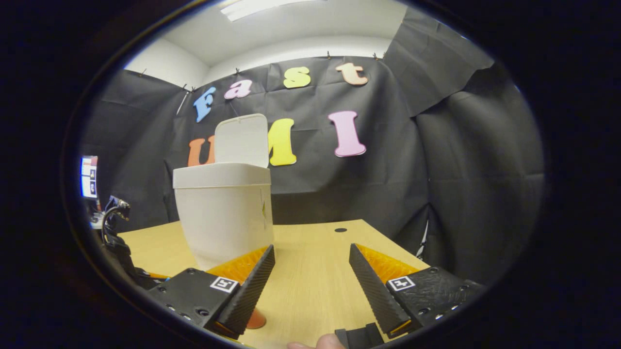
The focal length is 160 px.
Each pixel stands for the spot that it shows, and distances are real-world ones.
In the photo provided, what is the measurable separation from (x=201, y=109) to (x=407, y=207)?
168.5 centimetres

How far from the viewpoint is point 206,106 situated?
2.958ft

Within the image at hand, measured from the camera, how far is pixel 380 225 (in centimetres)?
76.1

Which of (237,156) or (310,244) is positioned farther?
(310,244)

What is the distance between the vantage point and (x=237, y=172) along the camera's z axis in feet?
0.80

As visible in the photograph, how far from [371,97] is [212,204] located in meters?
0.98

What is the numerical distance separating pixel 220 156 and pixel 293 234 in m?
0.45

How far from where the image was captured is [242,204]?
25.5 centimetres

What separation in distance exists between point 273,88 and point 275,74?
186mm

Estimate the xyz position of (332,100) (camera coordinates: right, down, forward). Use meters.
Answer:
(0.122, -0.558, 0.825)

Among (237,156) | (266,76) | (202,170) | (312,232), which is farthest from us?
(266,76)

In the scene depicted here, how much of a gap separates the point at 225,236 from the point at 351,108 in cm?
89.9

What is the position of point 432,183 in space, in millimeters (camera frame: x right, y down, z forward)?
(665, 19, 672)

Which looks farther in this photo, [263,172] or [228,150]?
[228,150]

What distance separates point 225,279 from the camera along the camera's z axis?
6.6 cm

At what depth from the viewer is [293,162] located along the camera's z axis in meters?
0.82

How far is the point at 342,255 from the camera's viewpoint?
0.40 m

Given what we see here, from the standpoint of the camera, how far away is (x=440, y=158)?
580 mm

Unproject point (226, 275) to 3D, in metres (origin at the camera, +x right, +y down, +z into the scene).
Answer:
(-0.062, 0.078, 0.078)

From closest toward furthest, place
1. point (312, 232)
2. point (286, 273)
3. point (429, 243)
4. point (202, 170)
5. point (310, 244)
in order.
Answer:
point (202, 170)
point (286, 273)
point (310, 244)
point (312, 232)
point (429, 243)

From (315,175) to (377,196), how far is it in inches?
13.83

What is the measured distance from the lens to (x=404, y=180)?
74.0cm

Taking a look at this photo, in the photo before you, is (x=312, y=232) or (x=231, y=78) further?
(x=231, y=78)
